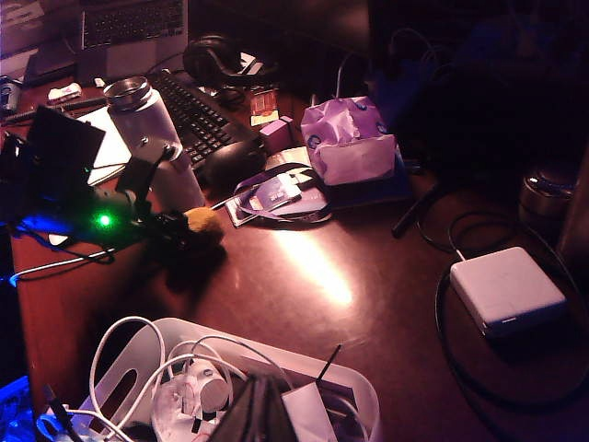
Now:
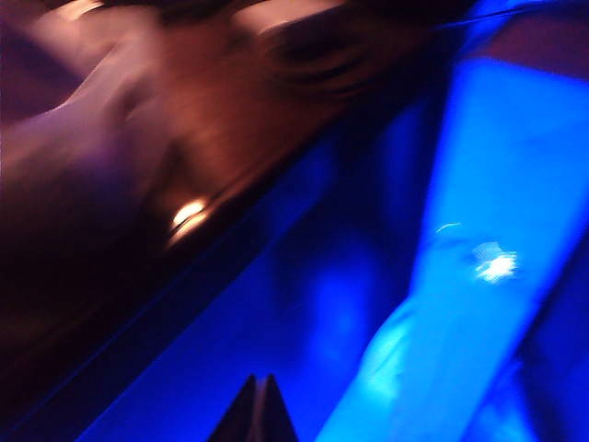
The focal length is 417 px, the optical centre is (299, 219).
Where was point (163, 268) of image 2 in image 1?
out of view
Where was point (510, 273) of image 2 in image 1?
out of view
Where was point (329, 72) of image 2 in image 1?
[559, 396]
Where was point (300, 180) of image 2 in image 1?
out of view
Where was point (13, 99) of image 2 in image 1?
out of view
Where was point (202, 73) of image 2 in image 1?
[413, 338]
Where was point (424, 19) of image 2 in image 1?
out of view
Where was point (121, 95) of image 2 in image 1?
out of view
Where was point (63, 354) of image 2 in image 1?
out of view
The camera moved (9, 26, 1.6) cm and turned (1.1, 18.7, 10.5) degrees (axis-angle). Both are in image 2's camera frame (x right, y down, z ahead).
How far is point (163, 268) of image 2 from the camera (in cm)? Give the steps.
Same point in image 1: out of view, so can't triangulate
Estimated depth: about 24.0 cm
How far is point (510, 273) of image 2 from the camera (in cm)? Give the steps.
Same point in image 1: out of view, so can't triangulate
Estimated depth: about 39.4 cm
